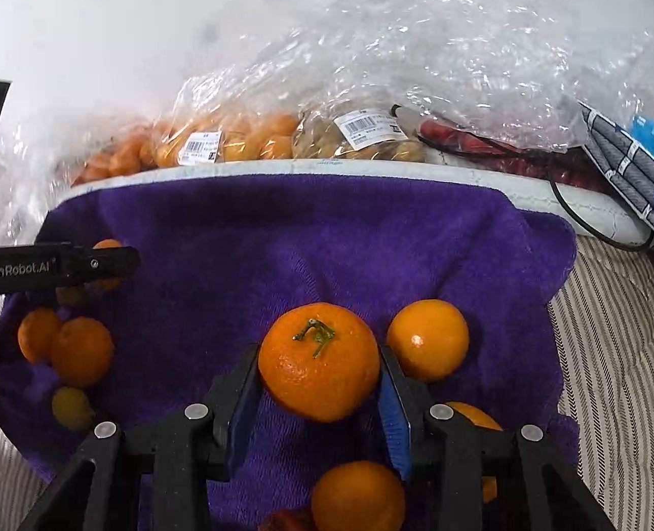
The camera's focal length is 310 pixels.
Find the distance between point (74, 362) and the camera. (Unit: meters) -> 0.12 m
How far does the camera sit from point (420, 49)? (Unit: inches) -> 9 in
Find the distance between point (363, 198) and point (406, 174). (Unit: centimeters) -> 3 cm
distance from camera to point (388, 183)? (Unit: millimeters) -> 175 mm
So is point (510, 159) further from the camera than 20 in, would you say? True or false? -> false
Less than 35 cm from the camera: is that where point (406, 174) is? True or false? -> true
